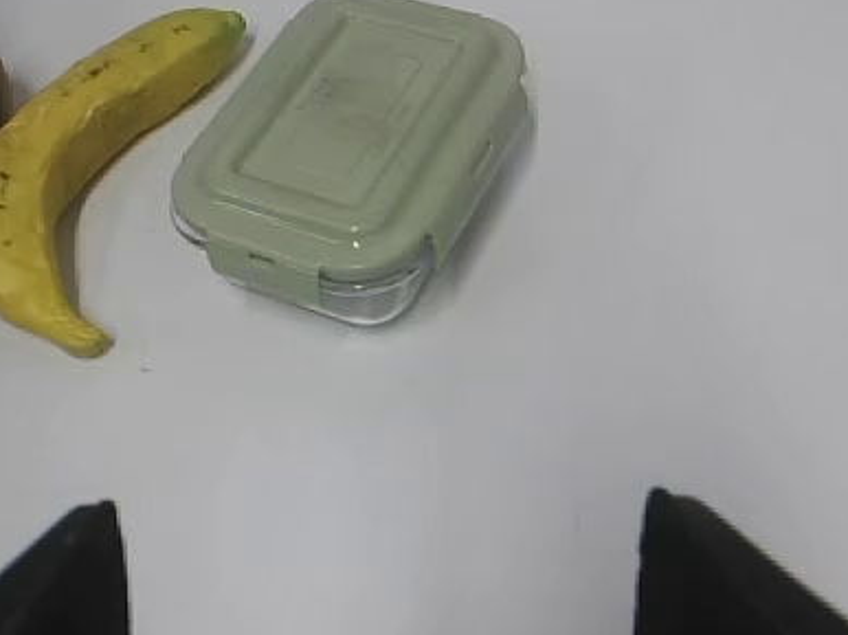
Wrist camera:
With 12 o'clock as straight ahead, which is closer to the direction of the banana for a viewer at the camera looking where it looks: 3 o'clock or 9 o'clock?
9 o'clock
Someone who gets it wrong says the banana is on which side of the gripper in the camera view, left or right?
right
